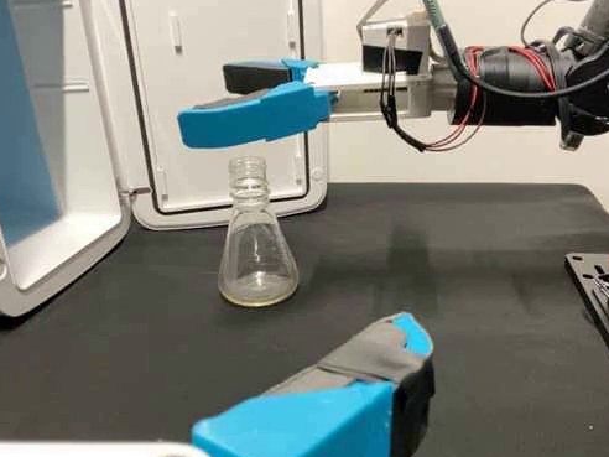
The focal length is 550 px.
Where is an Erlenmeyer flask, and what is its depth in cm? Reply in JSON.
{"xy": [259, 276], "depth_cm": 51.9}
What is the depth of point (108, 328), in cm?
50.3
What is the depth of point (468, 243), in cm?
66.7
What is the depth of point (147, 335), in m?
0.492
